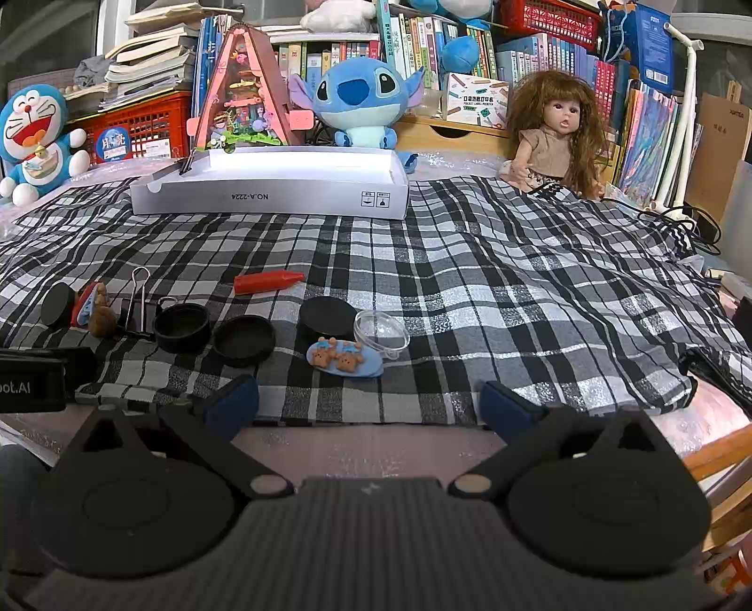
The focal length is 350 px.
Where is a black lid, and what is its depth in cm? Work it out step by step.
Location: (328, 315)
Opposite edges: (299, 313), (354, 321)
Apparent span = √((354 − 299)² + (321 − 313)²) = 56 px
True span ≈ 2.9 cm
Distance = focal length × true span / apparent span = 350 × 2.9 / 56 = 18.1 cm
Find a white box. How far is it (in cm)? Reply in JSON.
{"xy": [270, 195], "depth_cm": 30.9}
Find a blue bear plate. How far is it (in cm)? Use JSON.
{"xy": [345, 360], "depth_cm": 16.0}
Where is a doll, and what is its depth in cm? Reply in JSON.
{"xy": [554, 137], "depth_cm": 47.8}
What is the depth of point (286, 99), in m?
0.505
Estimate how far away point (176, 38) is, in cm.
42.3
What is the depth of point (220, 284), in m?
0.215
